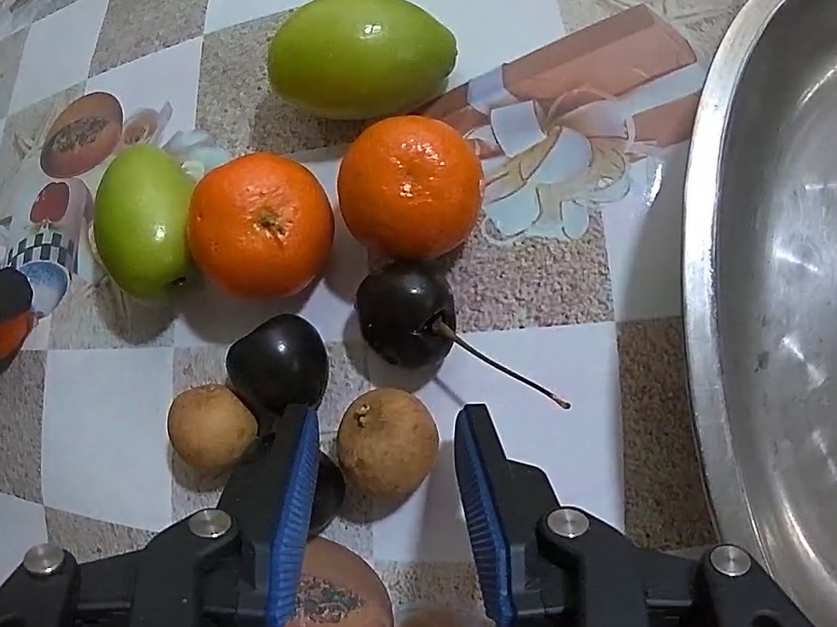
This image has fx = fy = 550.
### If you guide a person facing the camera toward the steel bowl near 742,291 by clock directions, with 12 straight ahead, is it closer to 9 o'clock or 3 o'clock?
9 o'clock

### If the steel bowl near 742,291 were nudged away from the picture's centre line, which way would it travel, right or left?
right

